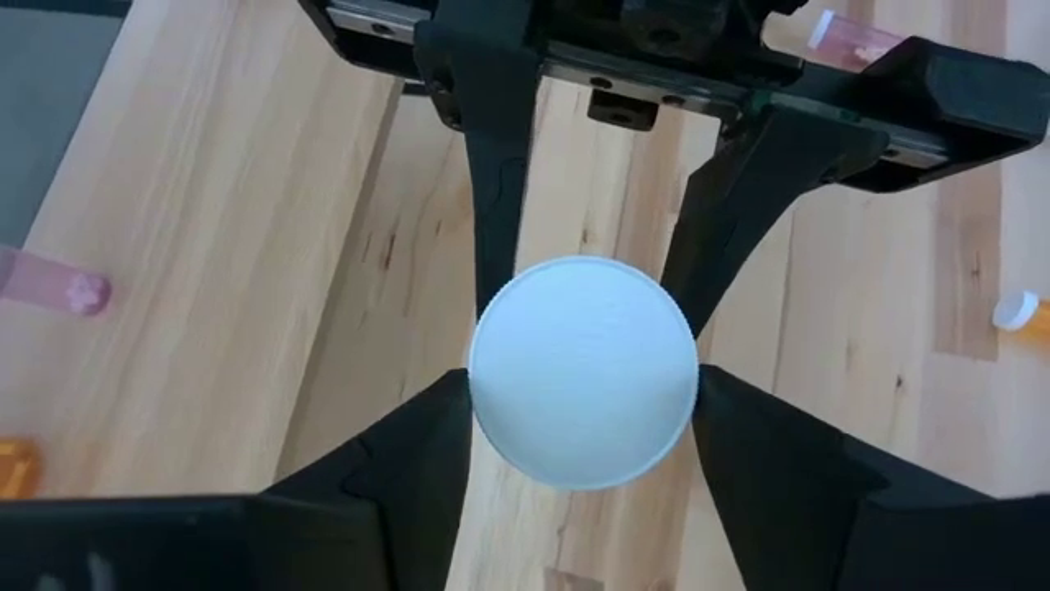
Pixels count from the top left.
If air were blown at the small pink bottle at pixel (45, 284) from the outside inward toward the photo's middle, which way would the small pink bottle at pixel (45, 284) be pushed, right or left?
Right
If a robot cleared objects in order of distance from the camera, nearest first, would the white cap at pixel (584, 366) be cleared before the small pink bottle at pixel (45, 284)?
Yes
Compared with the small pink bottle at pixel (45, 284), which side edge of the frame is the white cap at pixel (584, 366) closer to, left or right?
Right
If the camera's view of one object were obstructed by the other after lining them up, which would be getting obstructed, the small pink bottle at pixel (45, 284) or the white cap at pixel (584, 366)?
The small pink bottle
